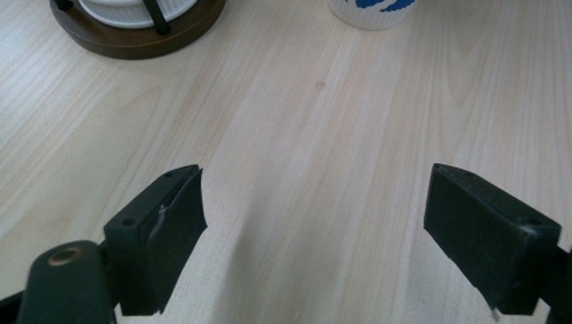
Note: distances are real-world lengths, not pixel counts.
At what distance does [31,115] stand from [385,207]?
0.20 meters

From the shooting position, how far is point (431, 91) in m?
0.17

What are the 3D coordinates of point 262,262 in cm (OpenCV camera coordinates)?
(-1.1, 4.6, 13.5)

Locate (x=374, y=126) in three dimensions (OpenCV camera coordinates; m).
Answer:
(0.049, -0.020, 0.164)

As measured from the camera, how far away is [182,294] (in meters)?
0.13

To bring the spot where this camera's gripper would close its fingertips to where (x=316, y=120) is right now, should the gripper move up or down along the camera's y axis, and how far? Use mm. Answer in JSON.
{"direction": "up", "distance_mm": 31}

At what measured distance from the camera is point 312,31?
0.19 m

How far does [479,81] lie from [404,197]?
9.5 centimetres

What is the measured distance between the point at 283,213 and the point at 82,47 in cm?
16.0

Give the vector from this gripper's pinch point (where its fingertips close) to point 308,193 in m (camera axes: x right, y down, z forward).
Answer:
(0.001, 0.008, 0.034)

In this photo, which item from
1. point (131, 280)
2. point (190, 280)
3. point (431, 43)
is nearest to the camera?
point (131, 280)

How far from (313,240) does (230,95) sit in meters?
0.09

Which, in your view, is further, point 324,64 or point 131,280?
point 324,64

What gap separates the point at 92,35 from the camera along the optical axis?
169mm

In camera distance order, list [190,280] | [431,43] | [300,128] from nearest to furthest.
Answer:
[190,280] → [300,128] → [431,43]

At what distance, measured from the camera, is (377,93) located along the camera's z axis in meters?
0.17

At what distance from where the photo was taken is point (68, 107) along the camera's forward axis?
0.531 feet

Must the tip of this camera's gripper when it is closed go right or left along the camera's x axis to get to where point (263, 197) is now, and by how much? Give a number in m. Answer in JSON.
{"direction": "left", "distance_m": 0.021}

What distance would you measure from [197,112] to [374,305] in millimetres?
132

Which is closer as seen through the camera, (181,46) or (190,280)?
(190,280)

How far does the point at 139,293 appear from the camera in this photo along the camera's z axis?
0.07 m

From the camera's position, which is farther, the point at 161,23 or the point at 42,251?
the point at 161,23

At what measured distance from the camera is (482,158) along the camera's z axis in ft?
0.52

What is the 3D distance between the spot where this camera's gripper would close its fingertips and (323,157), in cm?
4.4

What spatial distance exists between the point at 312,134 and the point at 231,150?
0.04 meters

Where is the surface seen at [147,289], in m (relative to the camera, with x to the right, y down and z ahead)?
(-0.032, 0.029, 0.067)

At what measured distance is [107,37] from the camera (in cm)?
16.9
